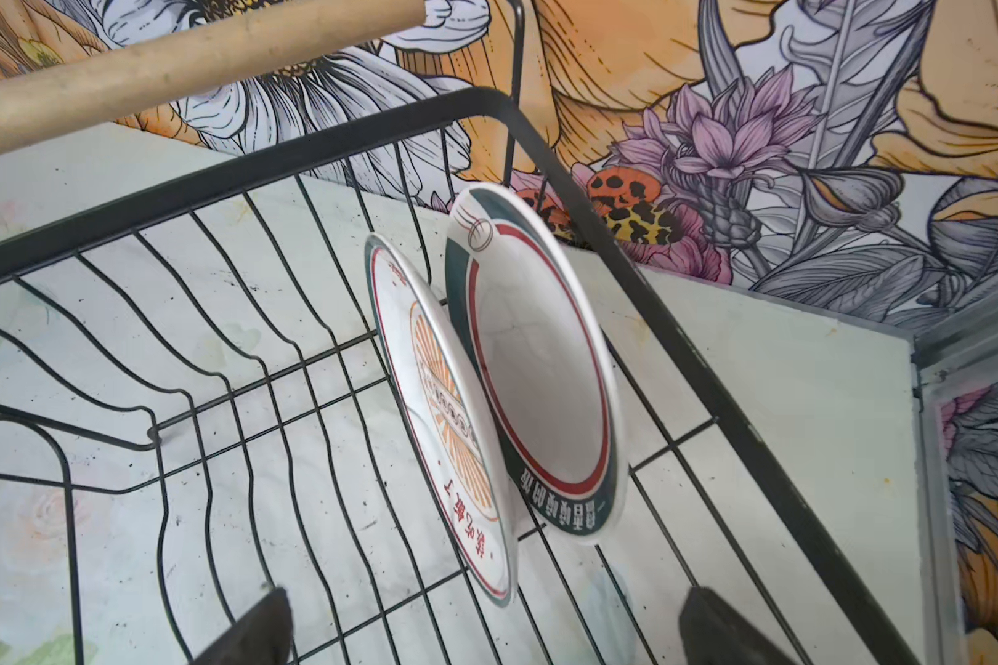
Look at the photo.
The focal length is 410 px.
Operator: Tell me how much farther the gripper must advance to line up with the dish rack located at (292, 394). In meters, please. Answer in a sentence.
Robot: Along where the gripper points, the separation between its tips and the dish rack located at (292, 394) is 0.219m.
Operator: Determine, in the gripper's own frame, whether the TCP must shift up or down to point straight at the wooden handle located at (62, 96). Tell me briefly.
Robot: You'd move up.
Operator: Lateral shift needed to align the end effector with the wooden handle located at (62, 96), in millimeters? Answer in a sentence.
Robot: The side offset from the fingertips to the wooden handle located at (62, 96) works out to 155mm to the left.
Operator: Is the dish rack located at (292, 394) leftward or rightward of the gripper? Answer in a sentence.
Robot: Measured against the claw, the dish rack located at (292, 394) lies left.
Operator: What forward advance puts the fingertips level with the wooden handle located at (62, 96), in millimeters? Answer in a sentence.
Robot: The gripper's remaining advance to be level with the wooden handle located at (62, 96) is 121mm.
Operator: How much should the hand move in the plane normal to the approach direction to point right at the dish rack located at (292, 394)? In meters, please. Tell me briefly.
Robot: You'd move 0.147m to the left and 0.067m down.
